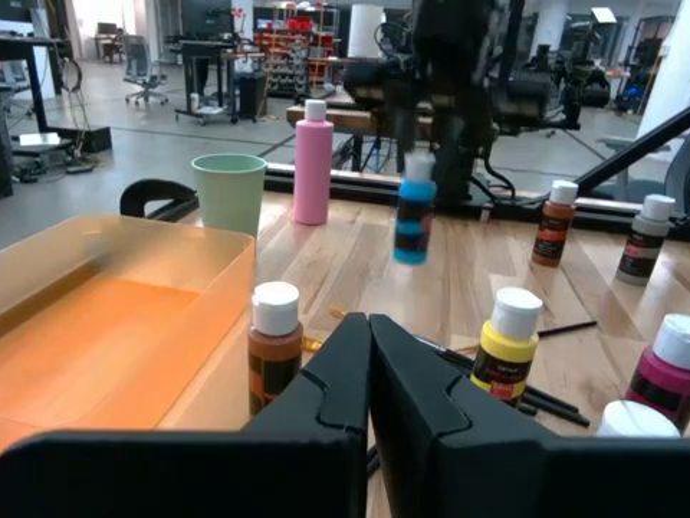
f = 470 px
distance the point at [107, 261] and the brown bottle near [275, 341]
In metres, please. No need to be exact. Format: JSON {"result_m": 0.28}
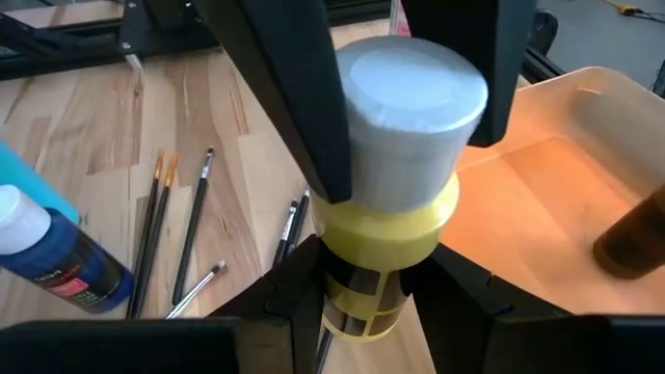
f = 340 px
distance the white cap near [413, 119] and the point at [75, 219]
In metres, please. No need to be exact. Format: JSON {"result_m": 0.30}
